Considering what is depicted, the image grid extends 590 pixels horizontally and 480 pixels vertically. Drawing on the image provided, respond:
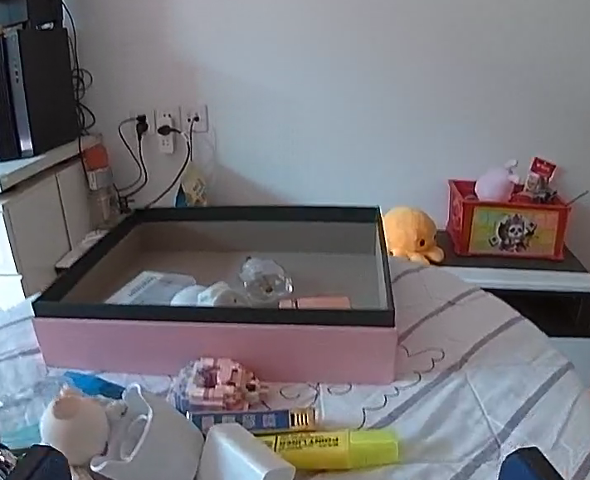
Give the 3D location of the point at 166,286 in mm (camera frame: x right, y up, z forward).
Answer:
(-111, -39, 432)

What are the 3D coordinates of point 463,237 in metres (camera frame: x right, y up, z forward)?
(0.464, 0.013, 1.364)

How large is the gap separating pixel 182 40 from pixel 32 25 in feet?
1.501

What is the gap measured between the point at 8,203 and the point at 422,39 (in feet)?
3.952

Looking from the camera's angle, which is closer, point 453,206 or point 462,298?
point 462,298

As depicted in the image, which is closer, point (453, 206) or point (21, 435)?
point (21, 435)

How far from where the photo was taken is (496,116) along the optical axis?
4.713 feet

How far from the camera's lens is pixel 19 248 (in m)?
1.173

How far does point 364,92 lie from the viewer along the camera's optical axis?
1461 mm

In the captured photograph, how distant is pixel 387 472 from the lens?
0.270 meters

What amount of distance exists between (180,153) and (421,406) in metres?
1.375

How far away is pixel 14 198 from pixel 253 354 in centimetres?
105.5

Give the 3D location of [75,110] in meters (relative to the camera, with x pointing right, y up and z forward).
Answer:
(-0.683, 0.423, 1.477)

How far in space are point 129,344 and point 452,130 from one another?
1320mm

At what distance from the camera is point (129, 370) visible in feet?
1.227

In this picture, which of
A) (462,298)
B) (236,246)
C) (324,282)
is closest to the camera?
(462,298)

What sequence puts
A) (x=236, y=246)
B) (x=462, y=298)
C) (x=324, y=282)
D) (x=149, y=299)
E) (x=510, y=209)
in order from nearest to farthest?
(x=149, y=299)
(x=462, y=298)
(x=324, y=282)
(x=236, y=246)
(x=510, y=209)

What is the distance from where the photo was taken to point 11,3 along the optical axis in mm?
1182

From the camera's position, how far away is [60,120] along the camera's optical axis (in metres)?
1.408

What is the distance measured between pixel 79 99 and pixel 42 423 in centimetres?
153.6

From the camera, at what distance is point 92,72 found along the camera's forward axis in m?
1.516

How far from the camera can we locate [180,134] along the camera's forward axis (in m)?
1.550

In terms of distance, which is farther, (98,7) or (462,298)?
(98,7)
